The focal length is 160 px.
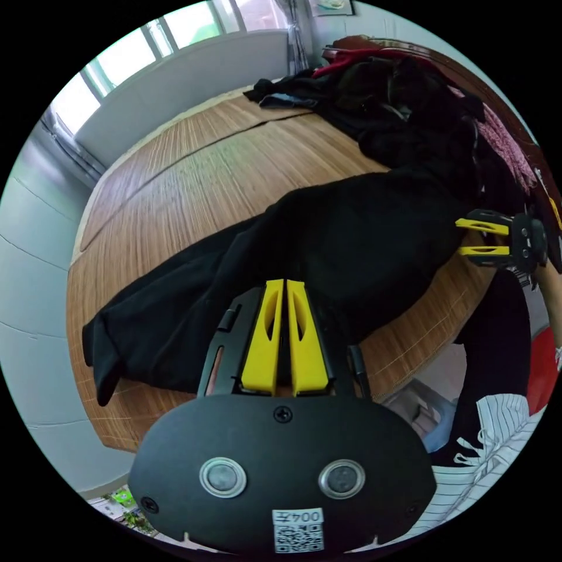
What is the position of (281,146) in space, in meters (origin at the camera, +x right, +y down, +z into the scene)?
(-0.009, -0.425, 0.400)

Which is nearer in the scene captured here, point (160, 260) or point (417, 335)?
point (417, 335)

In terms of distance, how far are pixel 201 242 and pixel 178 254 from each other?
0.208 ft

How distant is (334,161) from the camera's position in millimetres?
365

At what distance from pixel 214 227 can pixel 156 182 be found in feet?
1.38

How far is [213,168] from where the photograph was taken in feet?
1.31

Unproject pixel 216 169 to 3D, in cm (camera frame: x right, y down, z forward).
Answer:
(-20.5, -34.7, 39.7)

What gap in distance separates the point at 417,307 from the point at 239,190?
0.47 metres

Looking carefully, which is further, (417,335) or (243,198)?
(243,198)

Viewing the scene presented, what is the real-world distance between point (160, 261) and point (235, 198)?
24.1 centimetres

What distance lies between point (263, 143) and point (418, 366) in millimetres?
711

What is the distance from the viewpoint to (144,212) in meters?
0.40

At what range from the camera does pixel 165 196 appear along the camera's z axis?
0.40 metres

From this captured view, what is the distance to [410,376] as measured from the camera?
0.718ft

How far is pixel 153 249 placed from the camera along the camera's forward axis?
35.0 centimetres

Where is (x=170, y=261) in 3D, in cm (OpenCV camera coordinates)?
(-25.7, -5.3, 31.8)

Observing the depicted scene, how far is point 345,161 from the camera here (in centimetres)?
36.3

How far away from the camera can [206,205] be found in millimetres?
362

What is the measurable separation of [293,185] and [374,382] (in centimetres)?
44.0

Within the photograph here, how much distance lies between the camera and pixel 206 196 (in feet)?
1.22
